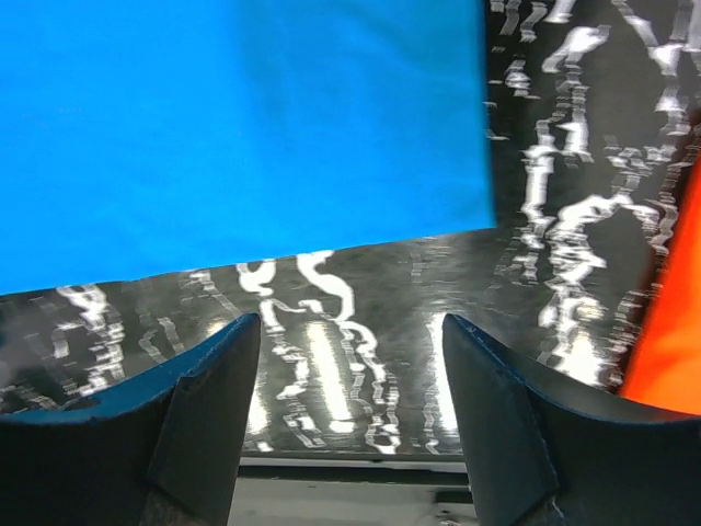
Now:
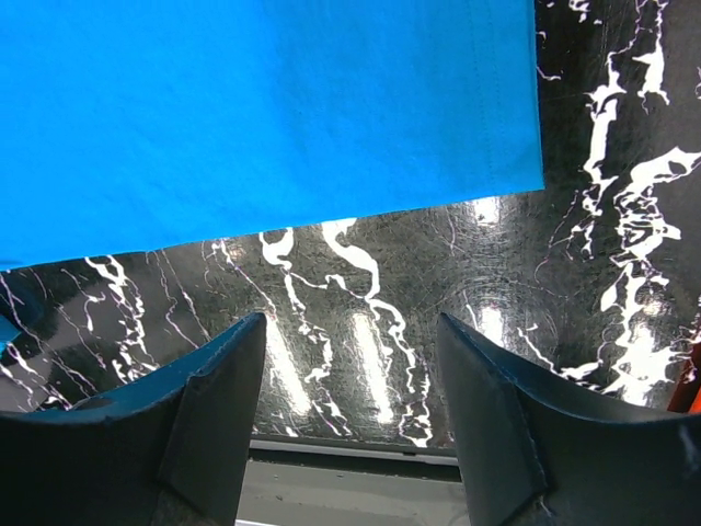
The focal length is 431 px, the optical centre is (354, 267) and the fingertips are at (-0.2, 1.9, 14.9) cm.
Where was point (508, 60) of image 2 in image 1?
[462, 123]
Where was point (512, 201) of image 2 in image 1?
[465, 236]
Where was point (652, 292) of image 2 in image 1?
[583, 310]
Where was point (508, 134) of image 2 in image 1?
[462, 182]
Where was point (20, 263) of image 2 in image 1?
out of view
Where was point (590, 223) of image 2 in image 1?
[528, 253]
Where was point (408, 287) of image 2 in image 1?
[376, 310]
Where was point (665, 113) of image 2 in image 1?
[587, 168]
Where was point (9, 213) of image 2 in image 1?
out of view
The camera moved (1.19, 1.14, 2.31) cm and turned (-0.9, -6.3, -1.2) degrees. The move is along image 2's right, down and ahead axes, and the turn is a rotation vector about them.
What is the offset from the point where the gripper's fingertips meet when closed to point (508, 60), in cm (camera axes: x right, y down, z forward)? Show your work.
In image 1: (462, 123)
Lens distortion: small
Without the rotation = (462, 123) rotated by (0.9, 6.3, 1.2) degrees = (518, 113)
Shift in y = 113 - 60 = 53 px
Pixels from centre = 113 - 267 = -154 px
Depth = (focal length * move down - pixels from centre * move ahead) / shift = (431 * 1.14 - (-154) * 2.31) / 53 = (491.34 - (-355.74)) / 53 = 847.08 / 53 = 16.0 cm
Right of the camera = (x - centre x) * depth / focal length = (508 - 354) * 16.0 / 431 = 5.7 cm
Down from the camera = (y - centre y) * depth / focal length = (60 - 267) * 16.0 / 431 = -7.7 cm
From the fingertips = (right, down, depth) - fingertips = (5.7, -7.7, 16.0) - (-0.2, 1.9, 14.9) = (5.9, -9.6, 1.1) cm
Between the fingers? no
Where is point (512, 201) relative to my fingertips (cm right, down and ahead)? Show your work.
In image 1: (465, 236)
Lens distortion: small
Without the rotation = (465, 236) rotated by (0.9, 6.3, 1.2) degrees = (518, 231)
Shift in y = 231 - 201 = 30 px
Pixels from centre = 231 - 267 = -36 px
Depth = (focal length * move down - pixels from centre * move ahead) / shift = (431 * 1.14 - (-36) * 2.31) / 30 = (491.34 - (-83.16)) / 30 = 574.5 / 30 = 19.1 cm
Right of the camera = (x - centre x) * depth / focal length = (512 - 354) * 19.1 / 431 = 7.0 cm
Down from the camera = (y - centre y) * depth / focal length = (201 - 267) * 19.1 / 431 = -2.9 cm
From the fingertips = (right, down, depth) - fingertips = (7.0, -2.9, 19.1) - (-0.2, 1.9, 14.9) = (7.2, -4.8, 4.2) cm
Between the fingers? no
